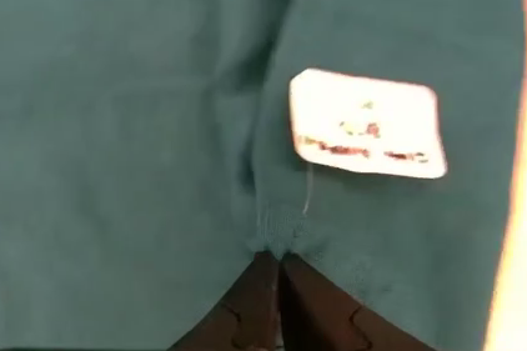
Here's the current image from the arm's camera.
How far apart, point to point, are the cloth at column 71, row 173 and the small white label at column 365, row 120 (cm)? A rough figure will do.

Approximately 11 centimeters.

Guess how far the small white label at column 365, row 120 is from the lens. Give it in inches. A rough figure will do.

Approximately 6 inches.

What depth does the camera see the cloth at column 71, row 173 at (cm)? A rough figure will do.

Approximately 15 centimeters.

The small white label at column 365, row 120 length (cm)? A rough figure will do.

Approximately 6 centimeters.

